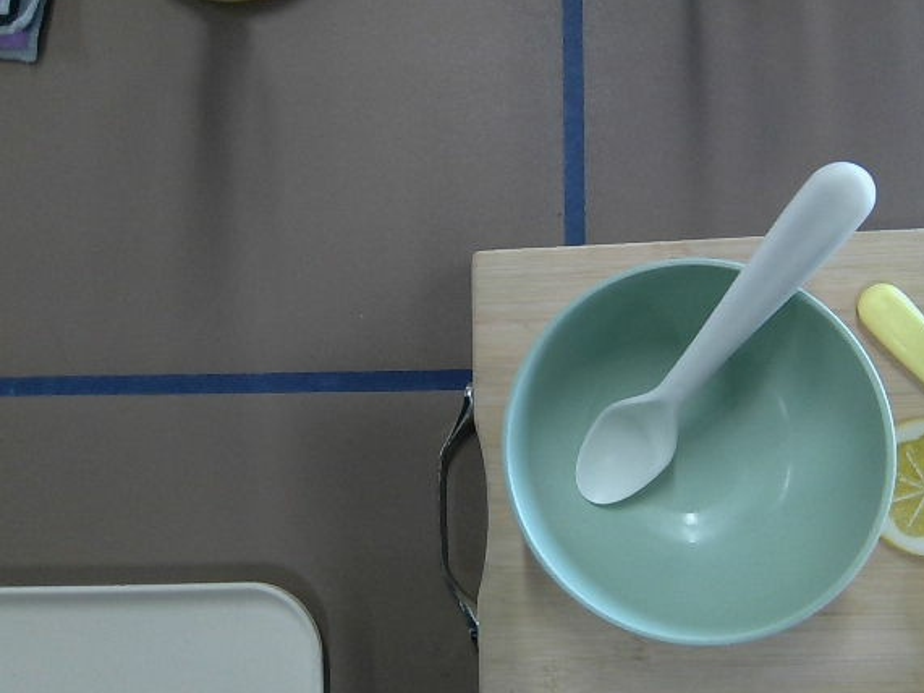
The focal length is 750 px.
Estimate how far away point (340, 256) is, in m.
0.371
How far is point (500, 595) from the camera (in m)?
0.334
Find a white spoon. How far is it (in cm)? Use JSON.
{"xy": [712, 340], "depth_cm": 26.9}
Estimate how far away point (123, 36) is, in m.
0.392
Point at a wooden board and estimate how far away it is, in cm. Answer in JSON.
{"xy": [534, 682], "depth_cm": 32.9}
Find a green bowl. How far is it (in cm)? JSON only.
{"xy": [775, 502], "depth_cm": 29.4}
